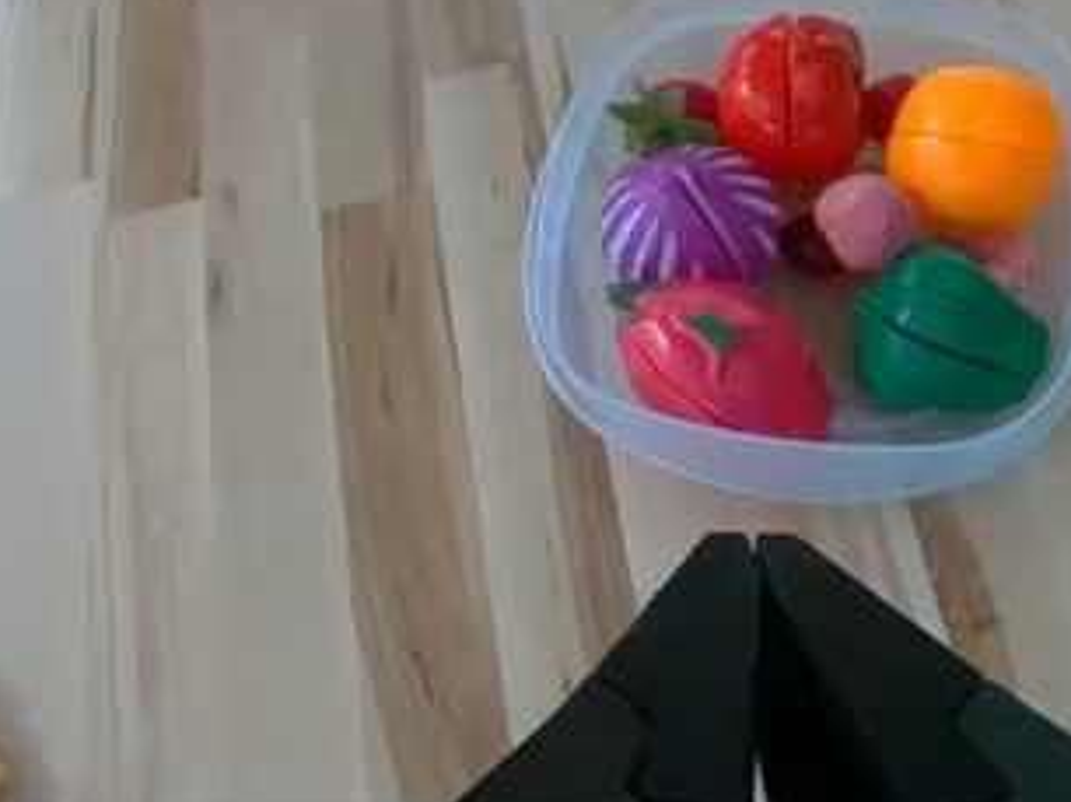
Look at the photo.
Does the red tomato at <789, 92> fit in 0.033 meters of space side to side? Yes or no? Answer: No
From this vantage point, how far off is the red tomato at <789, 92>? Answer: 14.0 inches or so.
